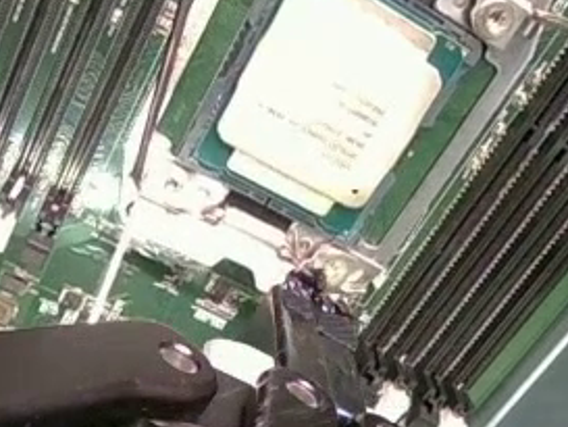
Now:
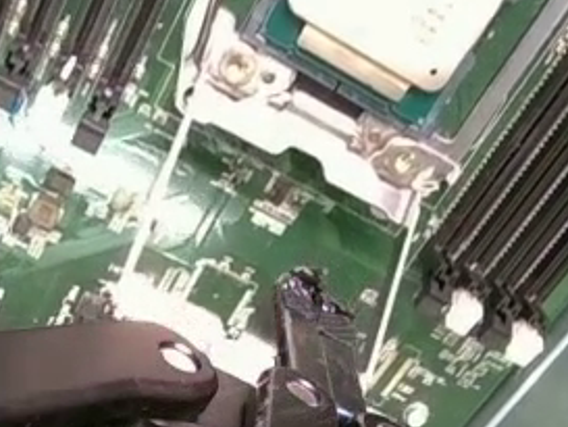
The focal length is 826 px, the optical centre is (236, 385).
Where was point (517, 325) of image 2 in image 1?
[443, 413]
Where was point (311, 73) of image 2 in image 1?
[242, 191]
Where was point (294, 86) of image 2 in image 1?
[227, 202]
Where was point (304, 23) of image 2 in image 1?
[233, 149]
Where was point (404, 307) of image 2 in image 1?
hidden
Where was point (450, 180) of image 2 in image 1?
[377, 282]
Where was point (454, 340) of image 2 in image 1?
hidden
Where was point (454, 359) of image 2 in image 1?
out of view
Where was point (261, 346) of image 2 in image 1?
out of view
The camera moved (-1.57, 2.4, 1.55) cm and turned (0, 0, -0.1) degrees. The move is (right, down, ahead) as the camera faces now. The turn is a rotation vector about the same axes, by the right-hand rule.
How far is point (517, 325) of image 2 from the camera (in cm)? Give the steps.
Same point in image 1: (443, 413)
Lens distortion: small
With the camera's turn undone = (443, 413) rotated by (0, 0, 0.1) degrees = (443, 413)
Parallax in y = 413 - 325 = 88 px
Pixels from centre = 413 - 385 = 28 px
Depth = (focal length · move down - pixels from centre · move ahead) / parallax = (826 · 2.4 - 28 · 1.55) / 88 = (1982.4 - 43.4) / 88 = 1939 / 88 = 22.0 cm
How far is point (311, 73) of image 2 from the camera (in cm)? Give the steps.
Same point in image 1: (242, 191)
Lens distortion: small
With the camera's turn undone = (242, 191) rotated by (0, 0, 0.1) degrees = (242, 191)
Parallax in y = 191 - 73 = 118 px
Pixels from centre = 191 - 385 = -194 px
Depth = (focal length · move down - pixels from centre · move ahead) / parallax = (826 · 2.4 - (-194) · 1.55) / 118 = (1982.4 - (-300.7)) / 118 = 2283.1 / 118 = 19.3 cm
